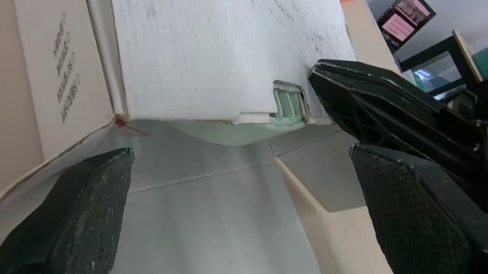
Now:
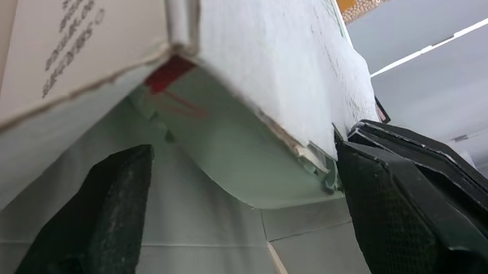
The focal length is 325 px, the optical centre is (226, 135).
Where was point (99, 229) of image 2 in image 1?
on the gripper
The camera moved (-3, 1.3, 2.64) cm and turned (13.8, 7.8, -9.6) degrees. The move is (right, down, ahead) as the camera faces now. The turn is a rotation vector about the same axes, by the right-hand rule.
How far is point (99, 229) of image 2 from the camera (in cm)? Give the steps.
Same point in image 1: it moves with the camera, so can't triangulate
Depth ≈ 6.1 cm
